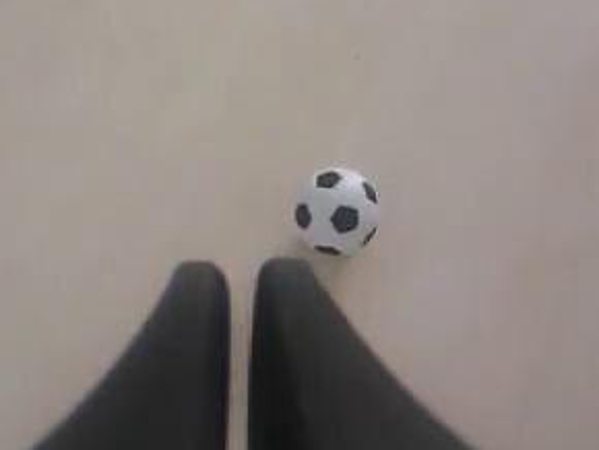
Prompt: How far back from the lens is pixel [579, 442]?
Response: 15.2 inches

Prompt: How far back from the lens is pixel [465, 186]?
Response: 17.0 inches

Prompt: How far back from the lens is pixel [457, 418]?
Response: 15.5 inches

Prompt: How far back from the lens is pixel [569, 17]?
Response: 18.1 inches

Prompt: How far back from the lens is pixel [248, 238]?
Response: 16.9 inches

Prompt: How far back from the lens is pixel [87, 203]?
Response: 17.4 inches

